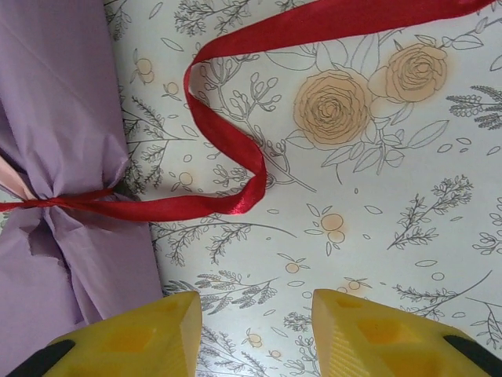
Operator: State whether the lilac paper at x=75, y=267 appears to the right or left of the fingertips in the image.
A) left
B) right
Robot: A
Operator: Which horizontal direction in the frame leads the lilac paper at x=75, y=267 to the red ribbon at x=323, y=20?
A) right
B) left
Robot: A
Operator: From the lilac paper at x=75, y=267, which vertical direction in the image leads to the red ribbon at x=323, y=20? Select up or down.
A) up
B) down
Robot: A
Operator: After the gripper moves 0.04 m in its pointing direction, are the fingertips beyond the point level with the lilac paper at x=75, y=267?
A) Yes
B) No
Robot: B
